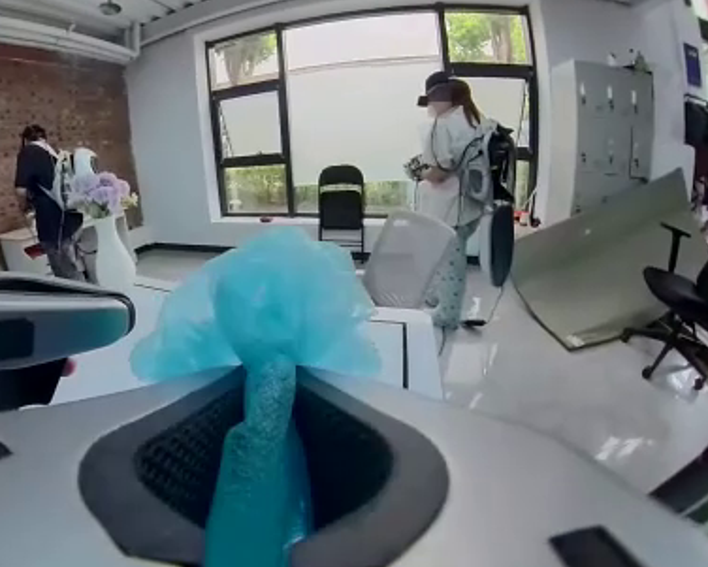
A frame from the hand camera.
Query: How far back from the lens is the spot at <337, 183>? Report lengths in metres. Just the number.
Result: 2.64
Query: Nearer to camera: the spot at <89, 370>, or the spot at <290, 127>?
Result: spot at <89, 370>
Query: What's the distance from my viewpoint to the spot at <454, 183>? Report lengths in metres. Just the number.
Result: 1.51
